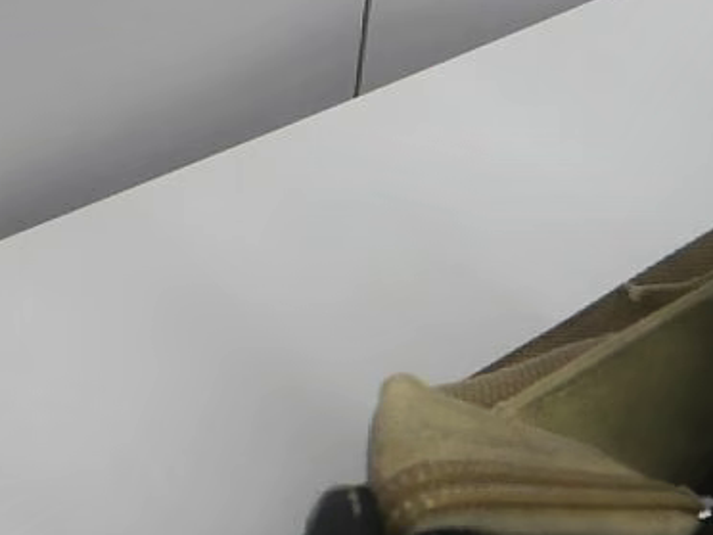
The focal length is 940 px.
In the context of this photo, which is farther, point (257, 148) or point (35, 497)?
point (257, 148)

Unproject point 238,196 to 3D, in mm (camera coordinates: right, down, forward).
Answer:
(-66, -40, 534)

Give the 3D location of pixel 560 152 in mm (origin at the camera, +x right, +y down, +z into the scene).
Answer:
(128, -72, 594)

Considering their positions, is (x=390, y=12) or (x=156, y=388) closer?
(x=156, y=388)

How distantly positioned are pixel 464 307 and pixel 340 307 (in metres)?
0.065

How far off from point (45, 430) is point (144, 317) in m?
0.077

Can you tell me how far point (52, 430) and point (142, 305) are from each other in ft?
0.267

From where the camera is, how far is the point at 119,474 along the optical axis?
39.6 cm

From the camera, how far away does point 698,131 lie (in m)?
0.626

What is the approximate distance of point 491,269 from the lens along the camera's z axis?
0.510 m

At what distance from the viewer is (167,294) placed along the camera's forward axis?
0.474m

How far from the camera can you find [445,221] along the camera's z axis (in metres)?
0.535

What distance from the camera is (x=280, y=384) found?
0.439 metres

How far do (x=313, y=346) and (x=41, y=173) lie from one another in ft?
0.618

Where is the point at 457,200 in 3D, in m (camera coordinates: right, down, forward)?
(0.059, -0.039, 0.550)

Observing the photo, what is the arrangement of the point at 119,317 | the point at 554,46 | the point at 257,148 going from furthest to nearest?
the point at 554,46 > the point at 257,148 > the point at 119,317

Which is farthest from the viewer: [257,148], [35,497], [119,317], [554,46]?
[554,46]

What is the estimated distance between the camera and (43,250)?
48.8 cm

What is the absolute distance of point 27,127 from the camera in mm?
502

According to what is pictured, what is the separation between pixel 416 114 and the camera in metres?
0.609

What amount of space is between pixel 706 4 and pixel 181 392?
55.0cm

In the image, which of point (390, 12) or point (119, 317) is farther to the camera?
point (390, 12)

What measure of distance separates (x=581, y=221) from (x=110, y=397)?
0.932 feet
